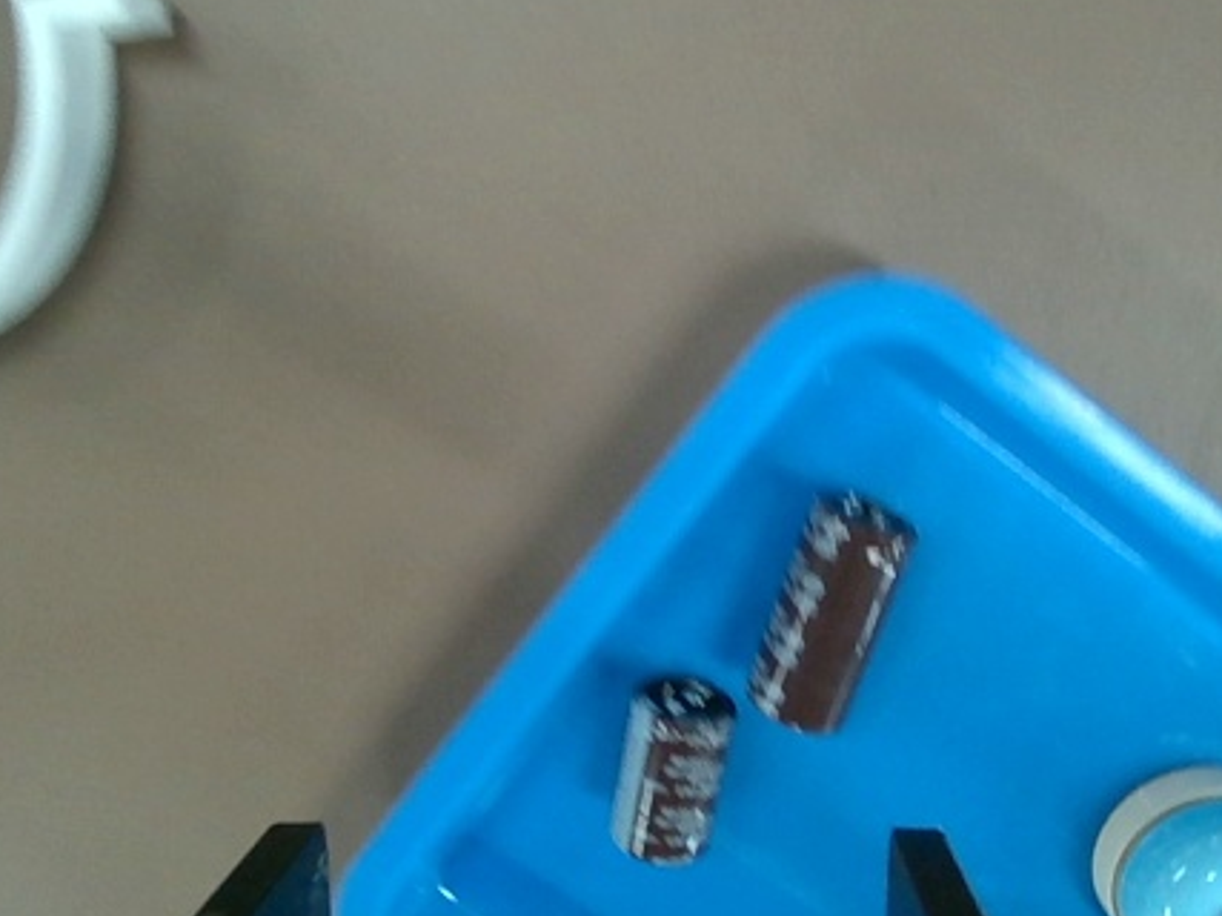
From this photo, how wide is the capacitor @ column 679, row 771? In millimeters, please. 28
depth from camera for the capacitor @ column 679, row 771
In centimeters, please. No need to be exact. 31
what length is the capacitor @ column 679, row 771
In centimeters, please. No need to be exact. 5
